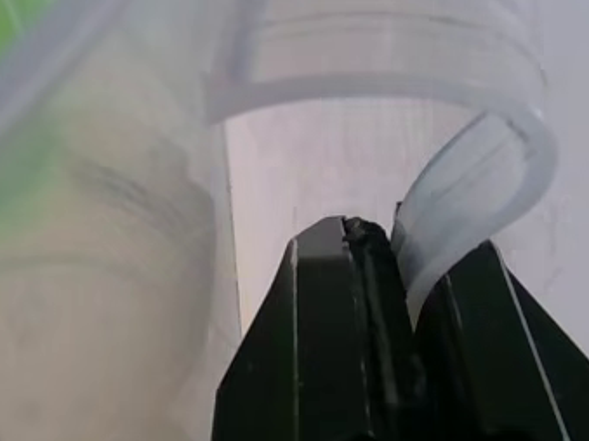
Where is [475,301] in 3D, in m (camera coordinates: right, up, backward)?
(0.018, -0.008, -0.067)

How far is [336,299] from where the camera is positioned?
0.068 metres

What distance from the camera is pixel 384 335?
67 mm

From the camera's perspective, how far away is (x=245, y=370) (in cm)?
6.4

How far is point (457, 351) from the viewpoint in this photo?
2.48 inches

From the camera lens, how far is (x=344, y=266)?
0.072 m

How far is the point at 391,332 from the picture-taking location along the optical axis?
0.221 feet

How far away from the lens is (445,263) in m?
0.071

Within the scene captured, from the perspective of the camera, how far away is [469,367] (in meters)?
0.062

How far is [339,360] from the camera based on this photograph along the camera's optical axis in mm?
63

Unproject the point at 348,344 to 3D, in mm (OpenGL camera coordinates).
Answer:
(5, -12, -64)
